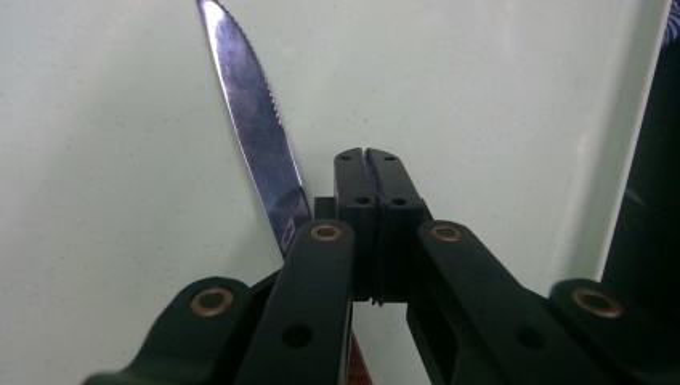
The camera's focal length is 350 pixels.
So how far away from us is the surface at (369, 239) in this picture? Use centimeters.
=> 8.0 cm
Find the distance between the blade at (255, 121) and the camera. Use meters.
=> 0.119 m
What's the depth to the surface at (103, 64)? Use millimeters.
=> 109 mm
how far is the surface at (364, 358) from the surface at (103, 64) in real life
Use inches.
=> 5.0 in
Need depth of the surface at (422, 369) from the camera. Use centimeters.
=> 12.3 cm
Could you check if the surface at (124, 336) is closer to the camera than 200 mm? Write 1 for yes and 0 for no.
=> 1
